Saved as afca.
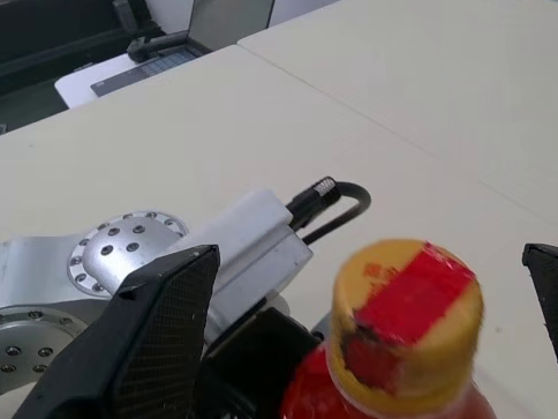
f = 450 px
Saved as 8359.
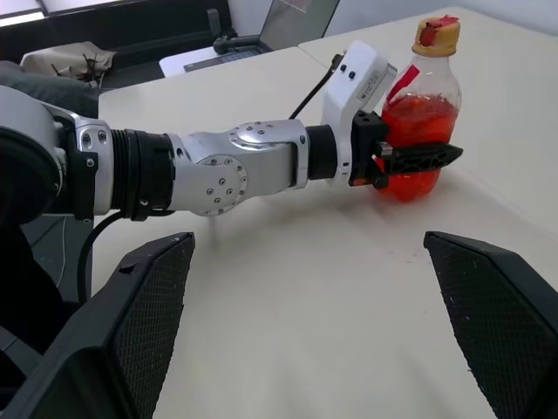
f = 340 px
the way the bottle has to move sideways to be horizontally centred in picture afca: left.
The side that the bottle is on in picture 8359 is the right.
